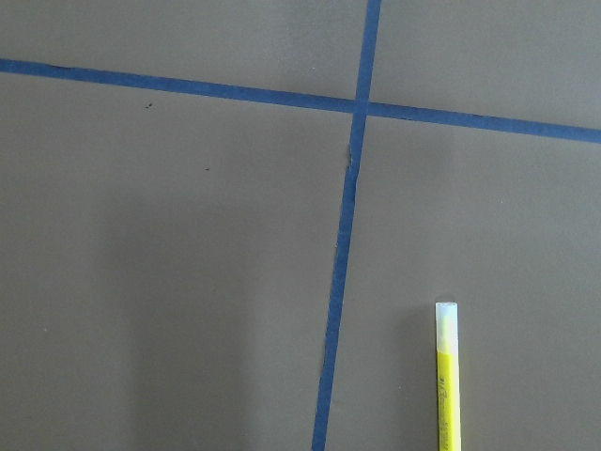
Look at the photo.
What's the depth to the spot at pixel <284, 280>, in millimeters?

Approx. 333 mm

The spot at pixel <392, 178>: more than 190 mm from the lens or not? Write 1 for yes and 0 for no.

1

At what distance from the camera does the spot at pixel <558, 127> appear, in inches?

Approx. 13 in

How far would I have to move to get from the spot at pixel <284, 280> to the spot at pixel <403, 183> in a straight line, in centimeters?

Approx. 12 cm

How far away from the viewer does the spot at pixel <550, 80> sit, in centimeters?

Approx. 33 cm

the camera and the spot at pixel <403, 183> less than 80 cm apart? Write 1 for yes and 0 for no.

1

